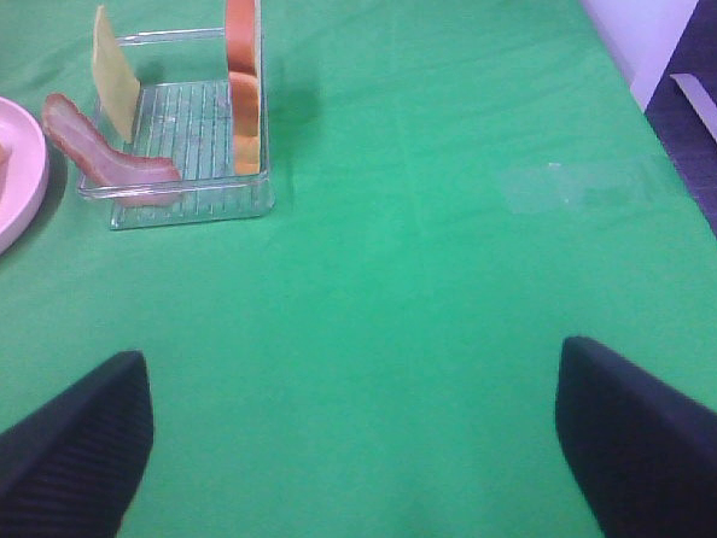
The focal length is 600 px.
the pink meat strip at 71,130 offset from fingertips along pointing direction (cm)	31.7
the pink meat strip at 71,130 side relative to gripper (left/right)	left
